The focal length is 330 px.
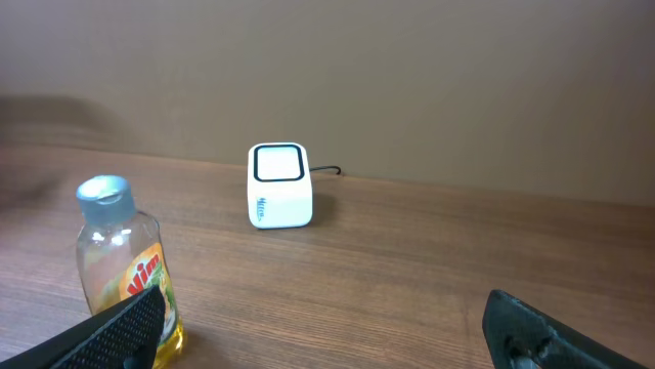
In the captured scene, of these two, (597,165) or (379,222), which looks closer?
(379,222)

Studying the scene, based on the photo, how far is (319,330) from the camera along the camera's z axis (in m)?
0.318

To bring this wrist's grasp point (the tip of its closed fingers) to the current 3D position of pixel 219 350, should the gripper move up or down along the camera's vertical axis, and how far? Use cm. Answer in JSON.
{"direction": "down", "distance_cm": 11.5}

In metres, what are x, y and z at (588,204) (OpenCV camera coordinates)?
(0.455, 0.036, 0.565)

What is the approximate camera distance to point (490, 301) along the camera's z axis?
92 mm

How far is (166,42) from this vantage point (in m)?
0.610

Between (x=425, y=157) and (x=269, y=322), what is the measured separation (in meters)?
0.412

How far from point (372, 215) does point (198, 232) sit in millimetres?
257

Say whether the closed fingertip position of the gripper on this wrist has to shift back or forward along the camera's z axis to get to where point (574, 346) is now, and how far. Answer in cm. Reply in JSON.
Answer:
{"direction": "back", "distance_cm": 3.2}

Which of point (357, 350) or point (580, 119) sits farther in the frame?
point (580, 119)

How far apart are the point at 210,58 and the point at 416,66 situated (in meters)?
0.367

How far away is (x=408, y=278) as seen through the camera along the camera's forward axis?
389 mm

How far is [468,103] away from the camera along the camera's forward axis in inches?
21.69

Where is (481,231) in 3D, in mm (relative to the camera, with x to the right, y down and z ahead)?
(229, 69, 482)

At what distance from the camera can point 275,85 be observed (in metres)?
0.605

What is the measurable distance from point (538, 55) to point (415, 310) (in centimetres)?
42.8

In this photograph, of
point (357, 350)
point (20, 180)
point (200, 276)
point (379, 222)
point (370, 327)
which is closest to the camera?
point (357, 350)

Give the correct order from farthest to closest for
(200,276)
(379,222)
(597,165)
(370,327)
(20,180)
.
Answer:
(20,180)
(597,165)
(379,222)
(200,276)
(370,327)

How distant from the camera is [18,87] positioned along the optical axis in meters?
0.722

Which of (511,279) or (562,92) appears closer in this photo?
(511,279)

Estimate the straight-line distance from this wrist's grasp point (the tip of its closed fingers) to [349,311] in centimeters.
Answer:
26.6

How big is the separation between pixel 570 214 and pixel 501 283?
0.820ft

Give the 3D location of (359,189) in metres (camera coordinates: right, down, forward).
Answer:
(0.064, 0.010, 0.601)

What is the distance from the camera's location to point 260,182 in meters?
0.466

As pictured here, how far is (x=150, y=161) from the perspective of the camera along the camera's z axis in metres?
0.699

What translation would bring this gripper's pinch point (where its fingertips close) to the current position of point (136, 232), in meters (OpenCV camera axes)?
(-0.134, 0.000, 0.141)

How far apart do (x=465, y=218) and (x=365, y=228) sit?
161mm
